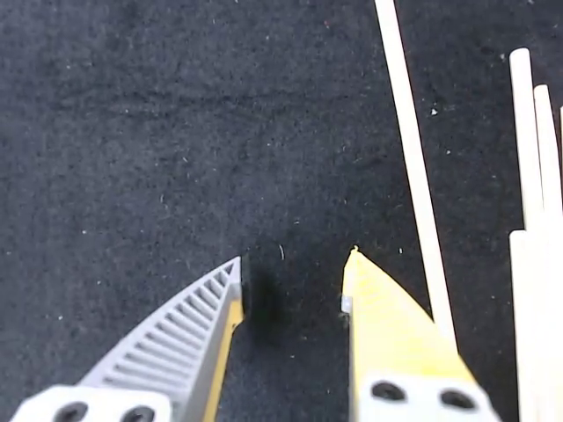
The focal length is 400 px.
- sensor-to-spot at column 539, row 69 distance: 6 inches
- sensor-to-spot at column 32, row 338 distance: 5 inches
- dist the spot at column 312, row 311 to the spot at column 32, row 338: 4 inches
- viewer distance to the spot at column 312, row 311: 5 inches
- distance from camera to the spot at column 431, row 314: 5 inches
- viewer distance to the spot at column 37, row 73: 6 inches
